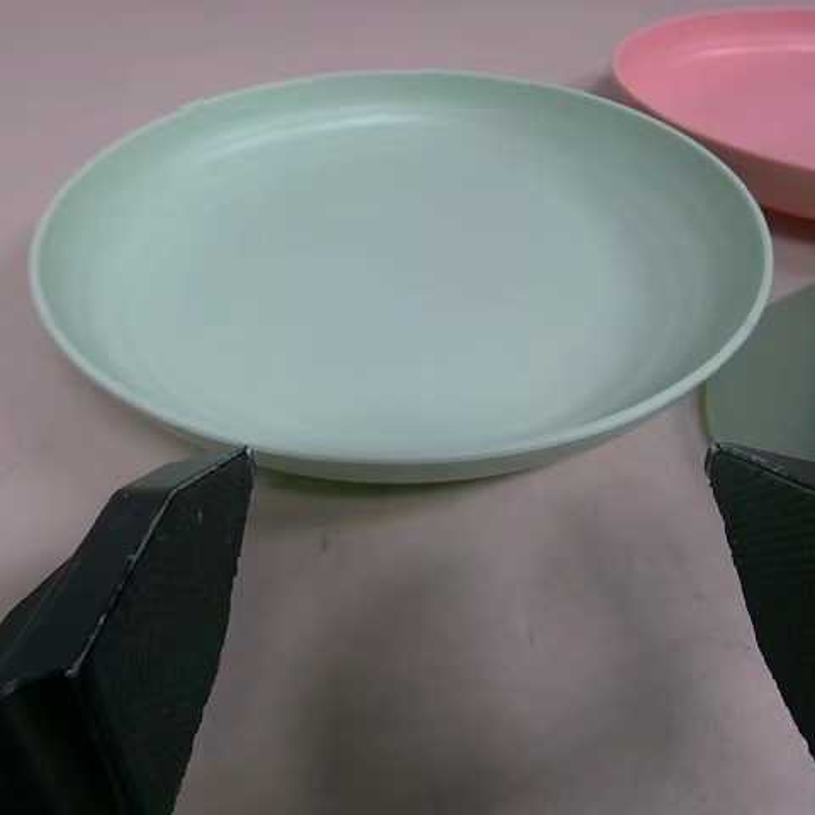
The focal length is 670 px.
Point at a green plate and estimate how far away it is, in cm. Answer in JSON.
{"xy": [386, 255], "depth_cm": 20.4}
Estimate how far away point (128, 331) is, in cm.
17.2
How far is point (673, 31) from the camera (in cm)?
29.3
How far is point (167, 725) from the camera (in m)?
0.07
